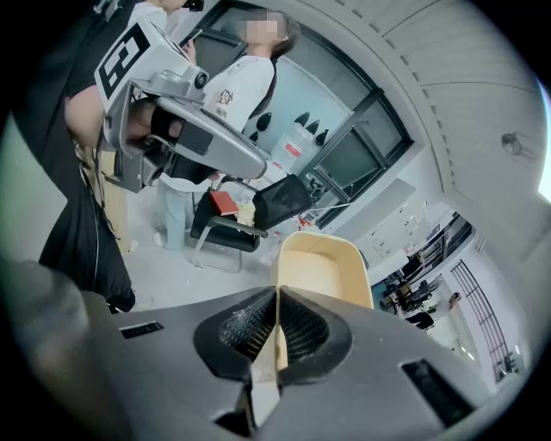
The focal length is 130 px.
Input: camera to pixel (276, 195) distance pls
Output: 1.09 meters.
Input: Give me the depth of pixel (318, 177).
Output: 1.95 meters.
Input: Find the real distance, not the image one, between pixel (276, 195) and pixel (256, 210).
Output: 0.23 meters.
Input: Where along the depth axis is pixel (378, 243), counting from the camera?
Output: 1.68 meters.
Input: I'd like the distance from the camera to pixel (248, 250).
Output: 1.04 meters.
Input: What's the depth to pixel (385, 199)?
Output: 1.55 meters.
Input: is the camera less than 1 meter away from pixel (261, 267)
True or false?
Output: False.
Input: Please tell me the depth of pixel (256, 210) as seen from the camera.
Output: 1.16 meters.
